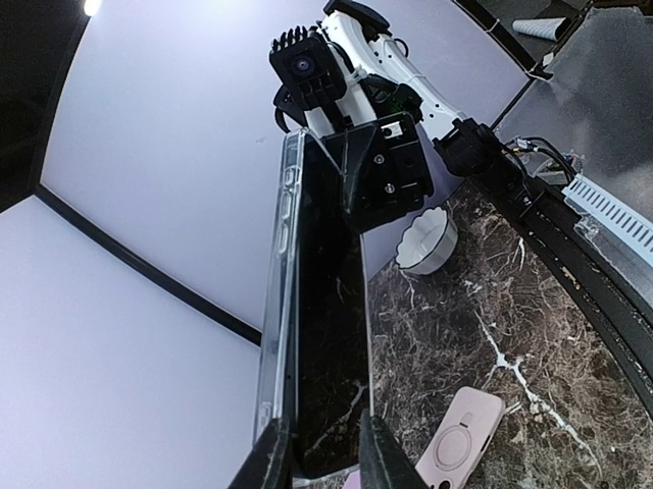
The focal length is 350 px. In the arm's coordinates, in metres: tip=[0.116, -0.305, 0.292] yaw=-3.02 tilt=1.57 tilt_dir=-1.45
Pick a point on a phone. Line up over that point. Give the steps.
Phone: pixel (452, 455)
Going straight down, the gripper lands at: (326, 430)
Offset right in the picture ≈ -0.123 m (measured in the arm's xy plane; from this camera angle, the point appears right of the landing spot)
Offset up in the picture ≈ 0.139 m (measured in the arm's xy plane; from this camera angle, the point appears below the landing spot)
Picture right, in the arm's axes = (cos(yaw), sin(yaw)) = (cos(-3.02), sin(-3.02)) = (-0.993, -0.121)
Picture up, in the arm's axes = (-sin(yaw), cos(yaw)) = (0.121, -0.993)
Move = offset right × picture right + offset up × picture up = -0.123 × (-0.993, -0.121) + 0.139 × (0.121, -0.993) = (0.139, -0.123) m
Goal = tip + move = (0.116, -0.305) + (0.139, -0.123) = (0.255, -0.428) m
Length of the move = √(0.139² + (-0.123)²) = 0.186 m
Lined up before the move (within 0.02 m)? 0.186 ≥ 0.02, so no
